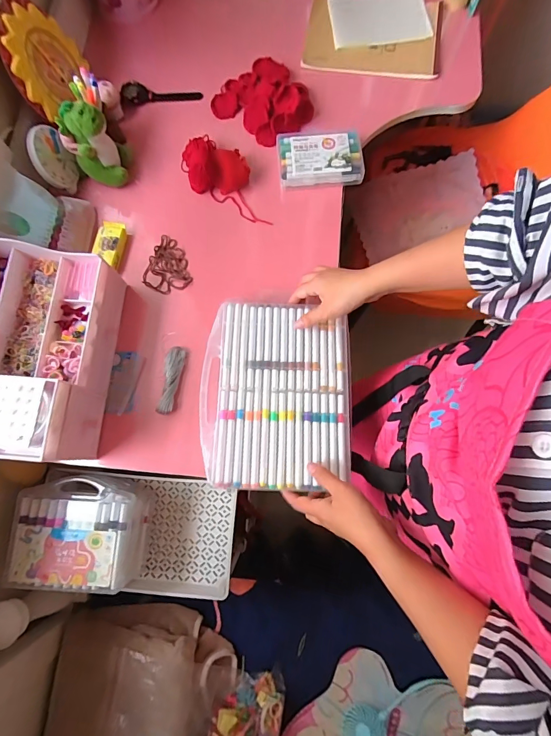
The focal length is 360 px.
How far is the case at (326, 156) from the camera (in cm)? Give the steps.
Opposite edges: (278, 161), (363, 158)
Real span ≈ 14.8 cm
Span in pixels = √((363 − 278)² + (161 − 158)²) = 85 px
Depth = focal length × real span ÷ span in pixels = 360 × 14.8 ÷ 85 = 62.7 cm
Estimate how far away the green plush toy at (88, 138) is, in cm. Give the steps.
Opposite edges: (67, 101), (116, 187)
Real span ≈ 16.6 cm
Span in pixels = √((116 − 67)² + (187 − 101)²) = 99 px
Depth = focal length × real span ÷ span in pixels = 360 × 16.6 ÷ 99 = 60.4 cm
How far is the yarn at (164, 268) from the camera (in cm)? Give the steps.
Opposite edges: (166, 235), (166, 295)
Real span ≈ 10.1 cm
Span in pixels = 295 − 235 = 60 px
Depth = focal length × real span ÷ span in pixels = 360 × 10.1 ÷ 60 = 60.6 cm
